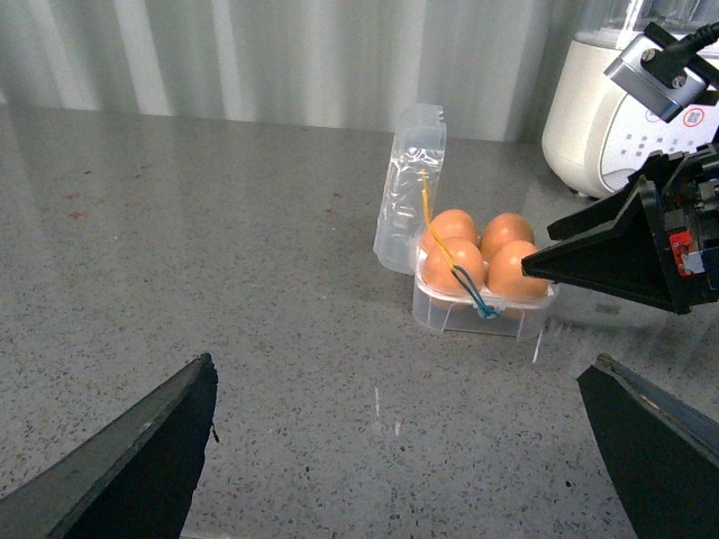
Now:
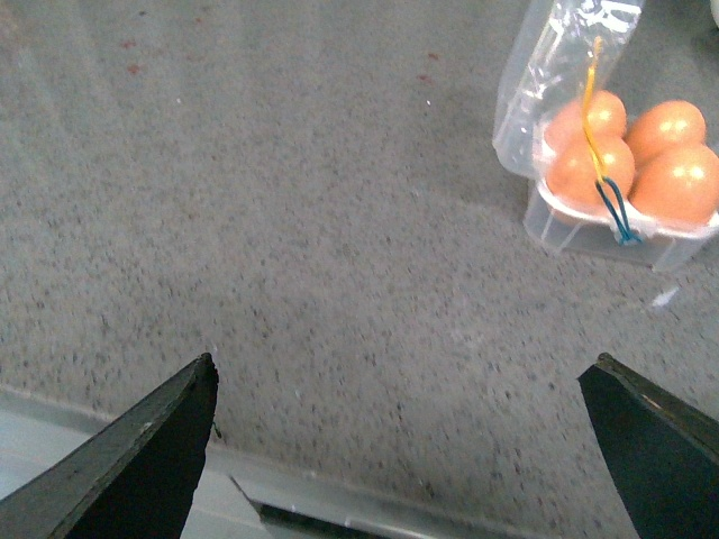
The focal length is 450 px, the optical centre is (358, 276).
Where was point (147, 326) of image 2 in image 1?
[72, 425]
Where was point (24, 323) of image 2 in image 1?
out of view
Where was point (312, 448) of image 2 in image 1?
[227, 514]
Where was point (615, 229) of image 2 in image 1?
[476, 307]
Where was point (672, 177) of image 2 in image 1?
[510, 265]
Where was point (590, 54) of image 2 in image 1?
[419, 180]
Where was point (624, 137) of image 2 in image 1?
[475, 240]
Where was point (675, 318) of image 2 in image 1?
[537, 374]
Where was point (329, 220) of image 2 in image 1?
[247, 323]
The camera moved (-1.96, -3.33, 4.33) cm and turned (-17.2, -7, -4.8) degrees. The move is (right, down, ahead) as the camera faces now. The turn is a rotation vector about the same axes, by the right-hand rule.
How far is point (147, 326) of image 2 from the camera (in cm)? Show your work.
Match in image 1: (72, 425)
Lens distortion: small
With the camera's turn undone = (72, 425) rotated by (17.2, 7, 4.8) degrees = (149, 261)
Parallax in y = 261 − 326 = -65 px
Pixels from centre = 261 − 276 = -15 px
Depth = (focal length × move down − pixels from centre × move ahead) / parallax = (450 × (-3.33) − (-15) × 4.33) / (-65) = (-1498.5 − (-64.95)) / (-65) = -1433.55 / (-65) = 22.1 cm
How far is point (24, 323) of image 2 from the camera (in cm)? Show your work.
Match in image 1: out of view, so can't triangulate
Estimated depth ≈ 22.1 cm
